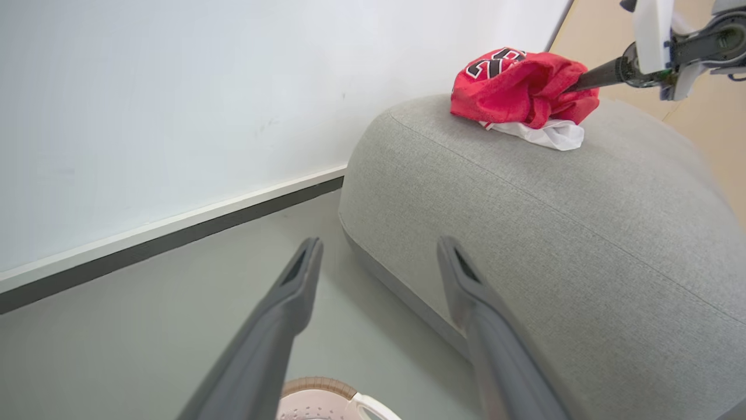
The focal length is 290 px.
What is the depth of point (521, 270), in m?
0.321
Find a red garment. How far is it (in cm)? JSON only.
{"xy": [511, 83], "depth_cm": 32.5}
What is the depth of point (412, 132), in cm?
39.4
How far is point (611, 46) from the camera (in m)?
1.201
